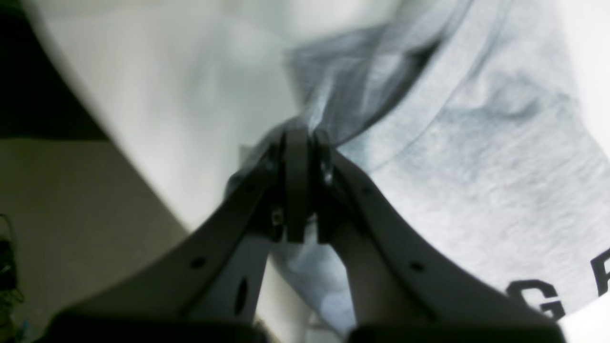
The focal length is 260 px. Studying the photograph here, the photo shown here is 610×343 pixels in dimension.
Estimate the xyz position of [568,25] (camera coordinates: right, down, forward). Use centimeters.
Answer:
(16.6, -9.2, 16.1)

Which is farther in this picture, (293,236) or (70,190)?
(70,190)

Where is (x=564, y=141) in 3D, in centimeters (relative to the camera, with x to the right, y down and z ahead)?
(15.7, -1.8, 15.6)

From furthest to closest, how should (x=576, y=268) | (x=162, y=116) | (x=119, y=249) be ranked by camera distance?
(x=119, y=249) > (x=162, y=116) > (x=576, y=268)

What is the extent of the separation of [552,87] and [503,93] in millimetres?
33

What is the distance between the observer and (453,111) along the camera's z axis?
163mm

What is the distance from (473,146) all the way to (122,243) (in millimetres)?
1237

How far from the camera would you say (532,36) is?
165 millimetres

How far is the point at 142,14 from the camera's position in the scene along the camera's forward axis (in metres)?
0.227

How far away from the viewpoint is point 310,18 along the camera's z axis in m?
0.196

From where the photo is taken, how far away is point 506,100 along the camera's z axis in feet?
0.521

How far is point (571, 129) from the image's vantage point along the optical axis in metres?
0.157

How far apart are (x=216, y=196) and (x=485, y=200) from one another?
0.198m

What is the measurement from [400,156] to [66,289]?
1.530 m

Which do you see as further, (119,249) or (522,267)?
(119,249)

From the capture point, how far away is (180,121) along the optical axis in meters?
0.224

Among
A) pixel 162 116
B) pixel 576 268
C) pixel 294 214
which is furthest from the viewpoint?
pixel 162 116

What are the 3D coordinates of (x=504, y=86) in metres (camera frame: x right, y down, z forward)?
(0.121, -0.052, 0.158)

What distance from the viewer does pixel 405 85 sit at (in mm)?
166

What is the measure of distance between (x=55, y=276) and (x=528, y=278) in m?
1.603

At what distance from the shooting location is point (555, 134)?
0.510 ft

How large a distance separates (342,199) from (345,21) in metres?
0.161
